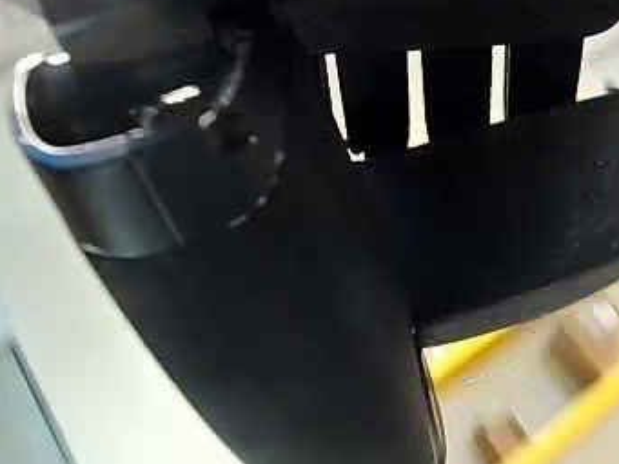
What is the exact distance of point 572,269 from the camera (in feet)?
0.276

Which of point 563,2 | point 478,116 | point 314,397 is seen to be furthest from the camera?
point 478,116

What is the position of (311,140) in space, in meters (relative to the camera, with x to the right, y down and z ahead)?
(0.000, -0.011, 0.067)

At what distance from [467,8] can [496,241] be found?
40 mm

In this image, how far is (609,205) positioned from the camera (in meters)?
0.086

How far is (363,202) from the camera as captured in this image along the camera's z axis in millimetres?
75

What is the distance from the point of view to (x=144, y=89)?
65mm

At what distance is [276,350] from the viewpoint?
0.076 metres

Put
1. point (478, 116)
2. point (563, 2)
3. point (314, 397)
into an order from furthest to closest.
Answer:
point (478, 116) → point (314, 397) → point (563, 2)

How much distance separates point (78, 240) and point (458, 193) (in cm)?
5.5

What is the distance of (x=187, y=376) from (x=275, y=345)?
0.55 inches

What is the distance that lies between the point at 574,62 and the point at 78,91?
8.5 centimetres

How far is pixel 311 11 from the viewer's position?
6.3 centimetres

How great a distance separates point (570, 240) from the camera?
3.35 inches

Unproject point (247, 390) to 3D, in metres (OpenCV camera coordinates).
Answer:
(-0.009, 0.023, 0.079)

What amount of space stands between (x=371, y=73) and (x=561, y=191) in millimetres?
52

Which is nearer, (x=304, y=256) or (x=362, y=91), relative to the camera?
(x=304, y=256)

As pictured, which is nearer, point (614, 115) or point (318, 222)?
point (318, 222)

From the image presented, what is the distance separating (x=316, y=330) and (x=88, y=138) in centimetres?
3.6

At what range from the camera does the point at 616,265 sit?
0.084m

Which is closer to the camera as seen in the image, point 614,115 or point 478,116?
point 614,115

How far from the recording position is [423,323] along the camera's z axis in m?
0.087

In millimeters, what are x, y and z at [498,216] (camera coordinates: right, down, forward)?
(32, -3, 87)
